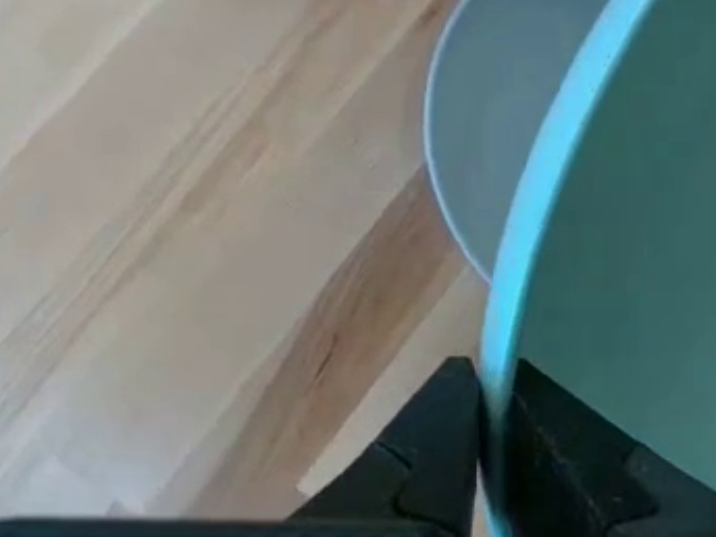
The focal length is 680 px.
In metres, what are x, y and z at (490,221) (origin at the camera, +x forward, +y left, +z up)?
(0.296, -0.059, 0.021)

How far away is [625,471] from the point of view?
6.6cm

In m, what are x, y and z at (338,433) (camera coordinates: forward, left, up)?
(0.295, 0.008, -0.072)

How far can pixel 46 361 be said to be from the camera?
291mm

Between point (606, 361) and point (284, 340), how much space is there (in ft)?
0.647

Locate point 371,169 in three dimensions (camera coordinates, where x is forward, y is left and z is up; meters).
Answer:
(0.306, -0.007, 0.045)

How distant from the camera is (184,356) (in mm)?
294

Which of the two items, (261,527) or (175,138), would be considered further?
(175,138)

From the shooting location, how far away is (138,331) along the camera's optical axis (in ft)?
0.966

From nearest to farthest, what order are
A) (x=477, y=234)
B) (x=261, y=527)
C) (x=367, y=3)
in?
(x=261, y=527) < (x=477, y=234) < (x=367, y=3)

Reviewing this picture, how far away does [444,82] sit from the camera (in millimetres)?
287

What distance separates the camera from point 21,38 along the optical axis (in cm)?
30.3

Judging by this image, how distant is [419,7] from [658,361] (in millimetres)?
240

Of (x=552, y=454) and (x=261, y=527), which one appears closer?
(x=261, y=527)

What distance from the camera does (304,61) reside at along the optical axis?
12.16 inches

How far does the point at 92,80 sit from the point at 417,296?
16.9 cm

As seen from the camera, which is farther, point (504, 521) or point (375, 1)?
point (375, 1)

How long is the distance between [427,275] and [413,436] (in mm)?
229

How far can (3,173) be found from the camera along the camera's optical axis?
298mm

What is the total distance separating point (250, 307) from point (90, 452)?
0.087 meters

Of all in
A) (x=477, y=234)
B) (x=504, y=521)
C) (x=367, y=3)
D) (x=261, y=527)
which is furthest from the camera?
(x=367, y=3)

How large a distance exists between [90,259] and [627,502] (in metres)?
0.274

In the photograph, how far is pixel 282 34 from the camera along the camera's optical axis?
0.310 metres
